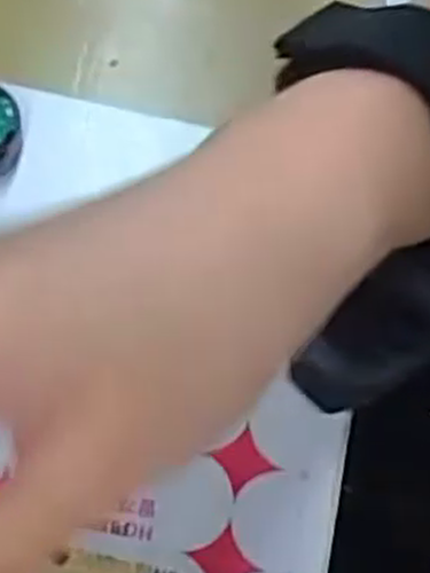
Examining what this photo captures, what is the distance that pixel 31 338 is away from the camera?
142mm

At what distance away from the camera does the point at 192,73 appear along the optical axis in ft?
0.99

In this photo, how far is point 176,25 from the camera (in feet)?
1.01

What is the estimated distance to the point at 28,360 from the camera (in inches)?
5.55

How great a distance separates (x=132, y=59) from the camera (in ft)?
0.98

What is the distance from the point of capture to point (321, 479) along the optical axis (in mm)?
259

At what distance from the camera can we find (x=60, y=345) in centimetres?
14.3

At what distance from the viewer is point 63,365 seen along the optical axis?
14.2 cm
